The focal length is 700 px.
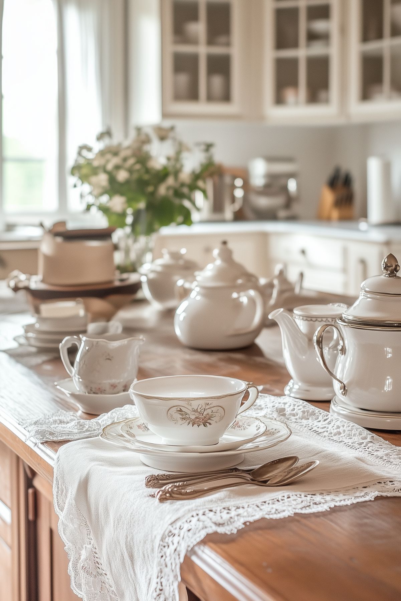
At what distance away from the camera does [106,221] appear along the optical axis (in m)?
4.25

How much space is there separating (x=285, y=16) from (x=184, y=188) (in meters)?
2.60

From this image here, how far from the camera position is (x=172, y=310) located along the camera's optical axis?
1779 mm

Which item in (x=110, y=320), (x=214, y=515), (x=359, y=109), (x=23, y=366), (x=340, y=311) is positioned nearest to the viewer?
(x=214, y=515)

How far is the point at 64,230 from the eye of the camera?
156cm

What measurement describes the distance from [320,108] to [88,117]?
4.49 feet

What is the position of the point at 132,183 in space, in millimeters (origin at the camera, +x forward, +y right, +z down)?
(1845, -181, -308)

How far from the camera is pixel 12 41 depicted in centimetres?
403

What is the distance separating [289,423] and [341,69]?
345 centimetres

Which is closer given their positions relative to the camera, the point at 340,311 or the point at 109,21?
the point at 340,311

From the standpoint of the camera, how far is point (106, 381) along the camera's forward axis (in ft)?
3.24

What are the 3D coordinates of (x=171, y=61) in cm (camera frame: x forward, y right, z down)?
(391, -16, -133)

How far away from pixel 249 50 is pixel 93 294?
3.02 m

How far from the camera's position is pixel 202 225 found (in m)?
4.14

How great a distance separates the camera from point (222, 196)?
4.27m

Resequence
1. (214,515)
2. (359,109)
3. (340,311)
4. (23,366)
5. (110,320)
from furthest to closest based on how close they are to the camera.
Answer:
(359,109)
(110,320)
(23,366)
(340,311)
(214,515)

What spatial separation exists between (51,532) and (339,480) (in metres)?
0.49

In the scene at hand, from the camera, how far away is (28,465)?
1.01 m

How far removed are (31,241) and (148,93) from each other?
3.90ft

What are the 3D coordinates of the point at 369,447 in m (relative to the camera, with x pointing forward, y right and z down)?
(0.78, 0.19, 0.16)

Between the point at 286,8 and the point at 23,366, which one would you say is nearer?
the point at 23,366

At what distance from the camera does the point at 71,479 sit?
725 millimetres
